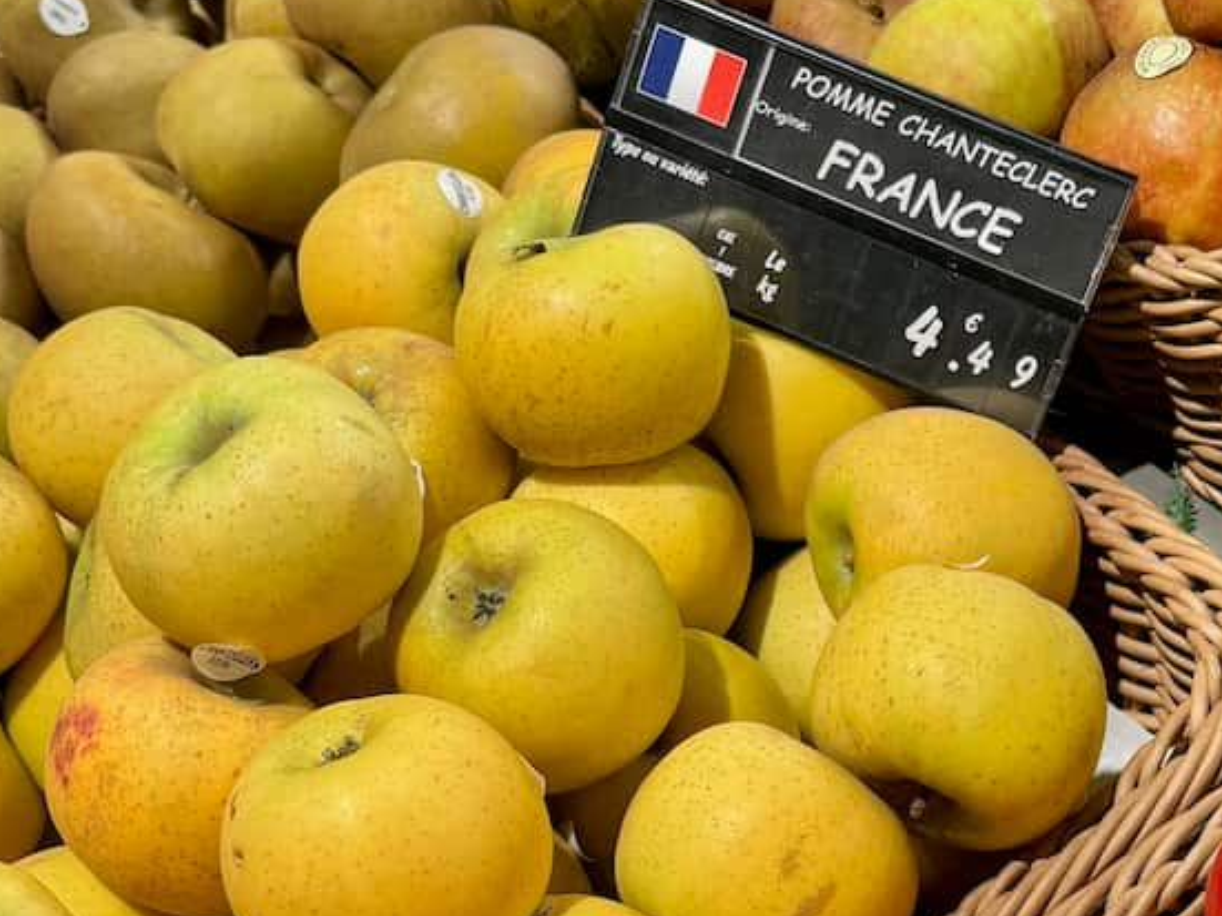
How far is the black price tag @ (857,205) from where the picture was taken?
The black price tag @ (857,205) sits about 78.3 cm away.
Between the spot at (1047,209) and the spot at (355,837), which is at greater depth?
I'd go with the spot at (1047,209).
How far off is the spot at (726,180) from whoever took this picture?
It's about 78.8 cm away.
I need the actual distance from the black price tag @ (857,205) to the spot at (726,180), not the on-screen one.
roughly 3.8 cm
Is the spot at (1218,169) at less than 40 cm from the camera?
no
